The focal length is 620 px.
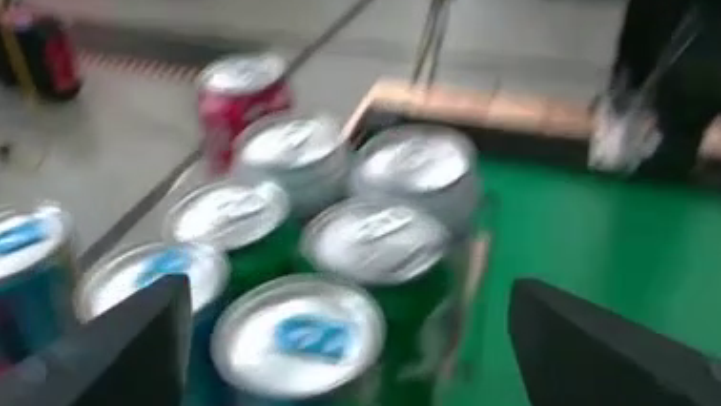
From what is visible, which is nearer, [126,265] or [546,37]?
[126,265]

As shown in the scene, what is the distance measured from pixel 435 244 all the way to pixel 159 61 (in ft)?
10.375

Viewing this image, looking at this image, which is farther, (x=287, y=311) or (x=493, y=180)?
(x=493, y=180)

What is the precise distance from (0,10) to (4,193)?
1132 mm

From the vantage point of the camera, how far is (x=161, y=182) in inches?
89.01

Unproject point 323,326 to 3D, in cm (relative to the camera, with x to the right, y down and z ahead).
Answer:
(-1.3, 4.0, 20.1)

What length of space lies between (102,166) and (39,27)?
0.843 m

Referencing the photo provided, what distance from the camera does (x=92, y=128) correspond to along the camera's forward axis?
258.5cm

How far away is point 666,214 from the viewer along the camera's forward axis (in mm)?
697

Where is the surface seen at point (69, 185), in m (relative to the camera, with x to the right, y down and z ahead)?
(-1.104, -0.065, 2.235)

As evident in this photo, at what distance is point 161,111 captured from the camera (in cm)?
270.5

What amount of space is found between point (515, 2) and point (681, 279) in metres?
3.175

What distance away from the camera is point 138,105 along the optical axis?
2742 millimetres

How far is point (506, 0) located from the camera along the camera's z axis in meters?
3.547

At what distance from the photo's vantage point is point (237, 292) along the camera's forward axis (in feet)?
0.810

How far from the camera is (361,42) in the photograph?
3.209 m

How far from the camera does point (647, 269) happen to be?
630 mm

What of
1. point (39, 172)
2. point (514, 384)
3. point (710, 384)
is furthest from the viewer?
point (39, 172)

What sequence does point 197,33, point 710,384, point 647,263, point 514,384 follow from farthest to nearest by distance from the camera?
1. point 197,33
2. point 647,263
3. point 514,384
4. point 710,384

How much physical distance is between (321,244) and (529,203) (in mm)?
518

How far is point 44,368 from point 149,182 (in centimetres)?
232.3

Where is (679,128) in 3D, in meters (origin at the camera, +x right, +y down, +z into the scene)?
(0.348, -0.082, 0.716)

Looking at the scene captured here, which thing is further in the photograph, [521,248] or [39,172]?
[39,172]
